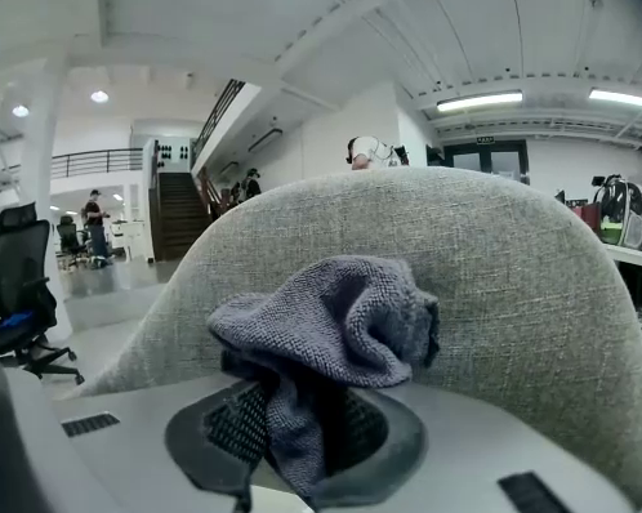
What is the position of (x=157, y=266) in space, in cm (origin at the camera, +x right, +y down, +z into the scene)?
(-256.5, 12.5, 249.3)

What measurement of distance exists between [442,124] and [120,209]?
9.441 meters

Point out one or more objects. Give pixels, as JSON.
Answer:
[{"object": "cloth", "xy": [329, 313]}]

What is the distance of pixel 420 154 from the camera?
2.927 m

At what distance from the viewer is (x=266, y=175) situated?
4636 millimetres

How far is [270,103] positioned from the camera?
294.3cm

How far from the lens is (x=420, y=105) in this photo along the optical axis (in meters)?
2.693

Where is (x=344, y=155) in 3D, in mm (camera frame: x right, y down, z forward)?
(410, -1651, 3038)

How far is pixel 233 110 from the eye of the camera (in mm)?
2852

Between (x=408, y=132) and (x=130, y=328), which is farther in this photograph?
(x=408, y=132)

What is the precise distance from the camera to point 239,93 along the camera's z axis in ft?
8.647

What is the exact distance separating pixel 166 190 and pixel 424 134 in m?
6.657

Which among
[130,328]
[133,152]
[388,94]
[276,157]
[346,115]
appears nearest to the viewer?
[130,328]

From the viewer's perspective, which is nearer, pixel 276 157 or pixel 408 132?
pixel 408 132

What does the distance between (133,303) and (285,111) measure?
3.883 metres

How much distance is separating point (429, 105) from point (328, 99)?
1657 millimetres

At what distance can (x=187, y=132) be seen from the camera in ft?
21.557

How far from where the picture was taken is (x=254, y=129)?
3.703m
